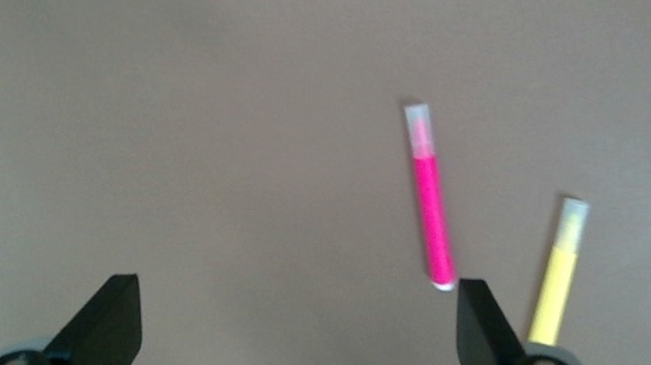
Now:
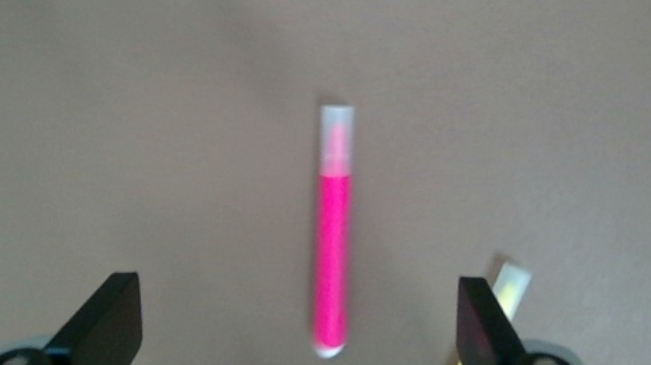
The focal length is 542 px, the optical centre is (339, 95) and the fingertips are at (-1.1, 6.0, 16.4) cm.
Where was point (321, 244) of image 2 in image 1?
[424, 209]
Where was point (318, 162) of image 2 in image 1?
[409, 149]
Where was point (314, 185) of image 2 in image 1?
[410, 166]
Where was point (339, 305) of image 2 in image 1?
[446, 251]
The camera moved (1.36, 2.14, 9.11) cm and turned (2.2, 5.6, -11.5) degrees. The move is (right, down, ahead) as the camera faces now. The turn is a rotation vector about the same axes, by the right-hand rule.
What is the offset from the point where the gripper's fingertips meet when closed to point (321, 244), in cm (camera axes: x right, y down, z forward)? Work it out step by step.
Match in image 1: (424, 209)
Lens distortion: small
Without the rotation = (424, 209) rotated by (-2.2, -5.6, 11.5) degrees = (345, 239)
Shift in x = 345 - 321 = 24 px
Pixels from centre = 345 - 339 = 6 px
Depth = (focal length * move right - pixels from centre * move ahead) / shift = (542 * 1.36 - 6 * 9.11) / 24 = (737.12 - 54.66) / 24 = 682.46 / 24 = 28.4 cm
Right of the camera = (x - centre x) * depth / focal length = (321 - 339) * 28.4 / 542 = -0.9 cm
Down from the camera = (y - centre y) * depth / focal length = (244 - 95) * 28.4 / 542 = 7.8 cm
From the fingertips = (right, down, depth) - fingertips = (-0.9, 7.8, 28.4) - (-1.1, 6.0, 16.4) = (0.2, 1.8, 12.0) cm
Between the fingers? no
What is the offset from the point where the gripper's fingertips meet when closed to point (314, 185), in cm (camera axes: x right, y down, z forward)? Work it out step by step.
Match in image 1: (410, 166)
Lens distortion: small, but the parallax is too slight for a reliable depth
Estimated depth ~ 28.4 cm
Right of the camera = (x - centre x) * depth / focal length = (314 - 339) * 28.4 / 542 = -1.3 cm
Down from the camera = (y - centre y) * depth / focal length = (185 - 95) * 28.4 / 542 = 4.7 cm
From the fingertips = (right, down, depth) - fingertips = (-1.3, 4.7, 28.4) - (-1.1, 6.0, 16.4) = (-0.2, -1.3, 12.0) cm
Between the fingers? no
